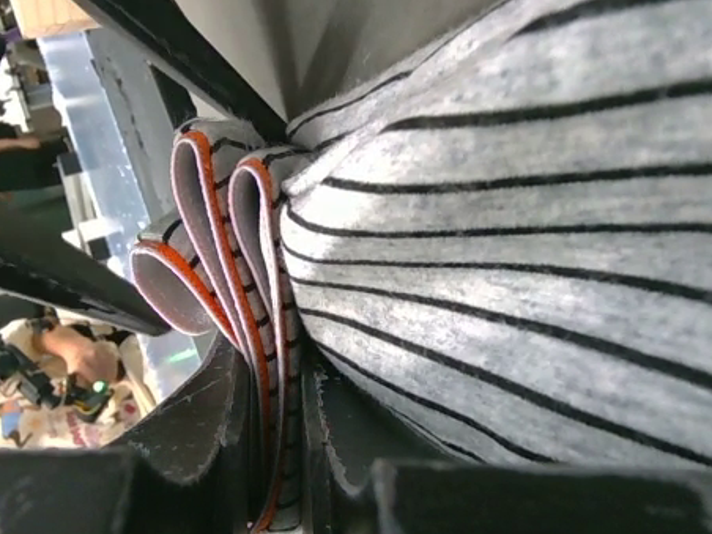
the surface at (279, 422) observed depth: 9.2 cm
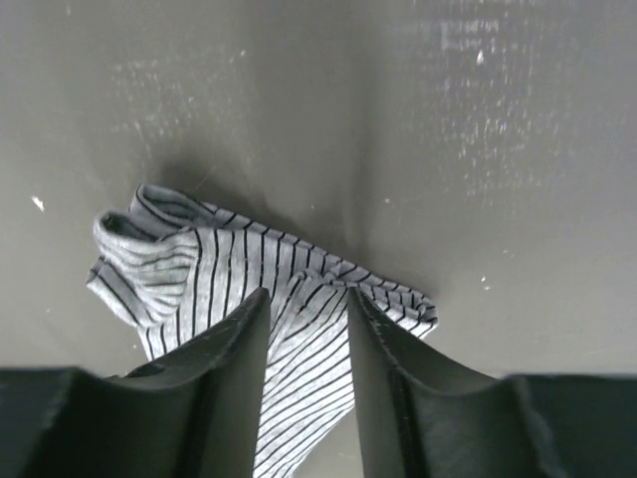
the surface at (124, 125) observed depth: 13.2 cm
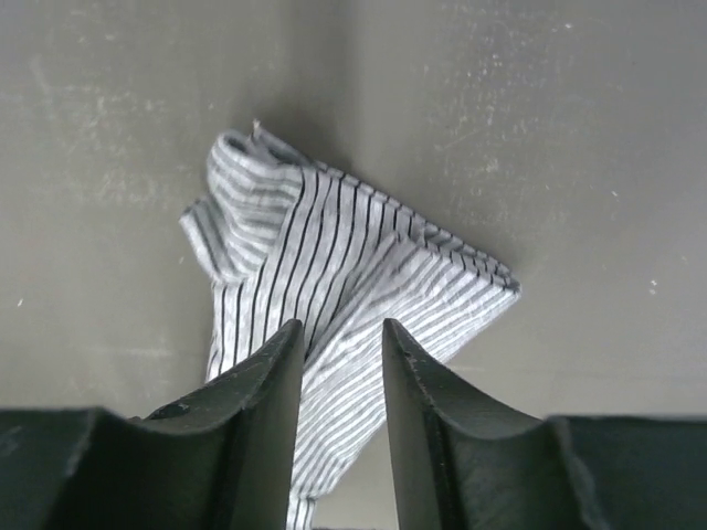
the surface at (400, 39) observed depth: 13.9 cm
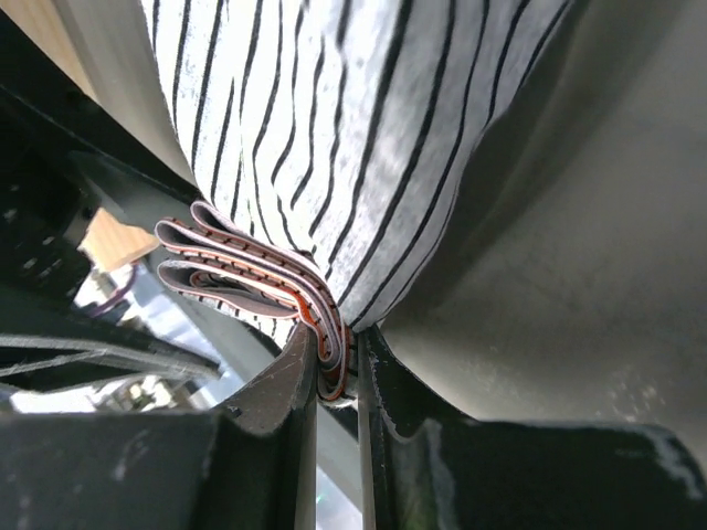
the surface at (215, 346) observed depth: 39.0 cm
